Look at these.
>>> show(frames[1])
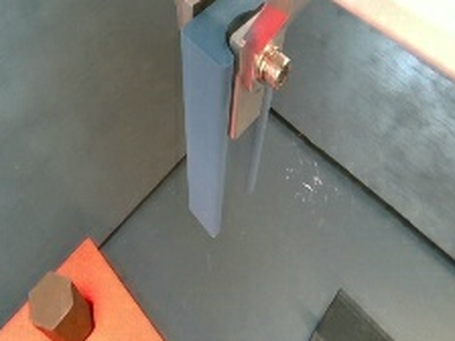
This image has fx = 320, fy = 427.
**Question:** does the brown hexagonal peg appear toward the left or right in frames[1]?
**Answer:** Left

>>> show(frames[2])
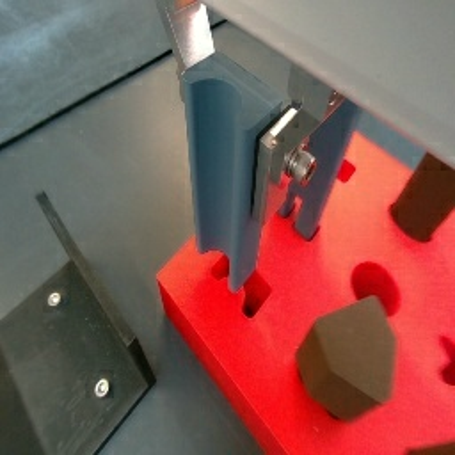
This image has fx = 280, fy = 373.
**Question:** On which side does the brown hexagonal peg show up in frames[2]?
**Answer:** Right

